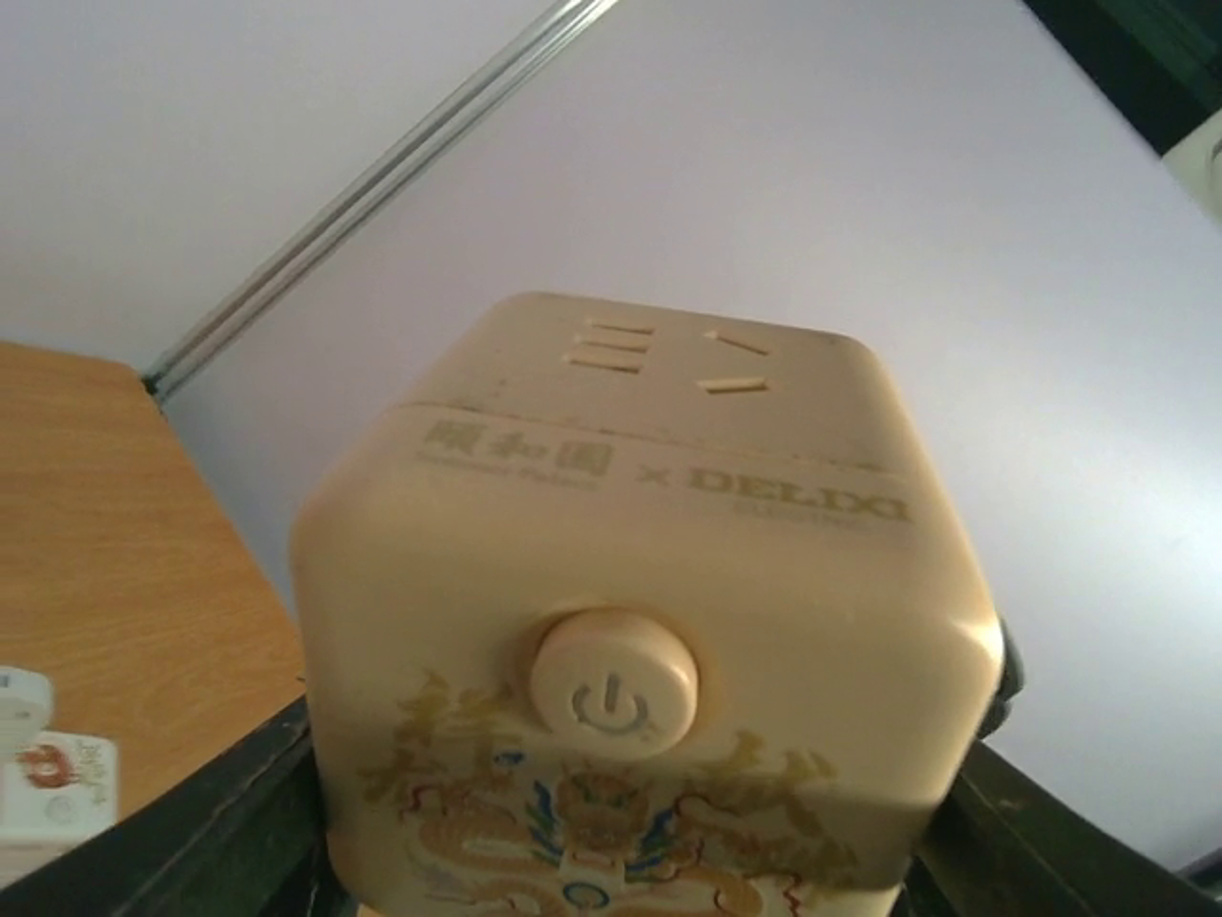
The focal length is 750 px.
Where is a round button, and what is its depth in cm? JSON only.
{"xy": [613, 677], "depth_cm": 5.8}
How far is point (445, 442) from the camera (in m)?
0.067
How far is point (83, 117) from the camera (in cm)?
53.6
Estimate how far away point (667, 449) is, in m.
0.070
